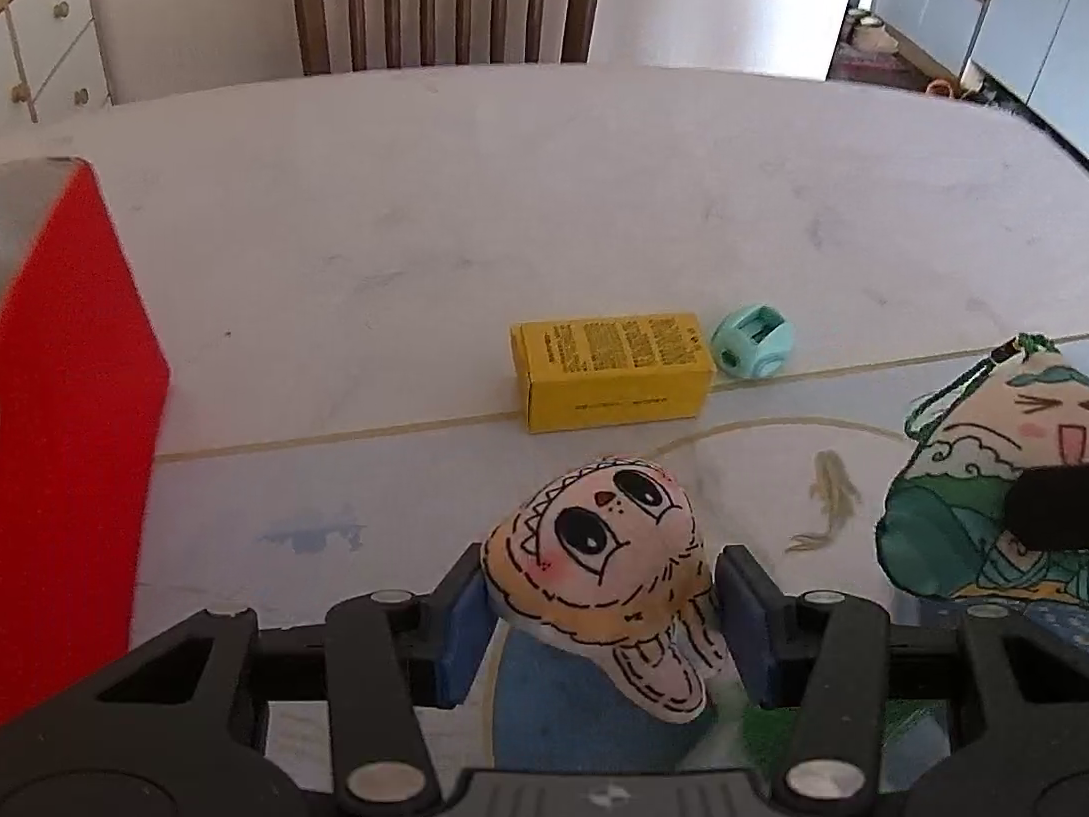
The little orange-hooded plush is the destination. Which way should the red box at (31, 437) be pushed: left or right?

right

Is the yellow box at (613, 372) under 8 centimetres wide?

yes

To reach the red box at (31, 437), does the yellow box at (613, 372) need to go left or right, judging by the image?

left

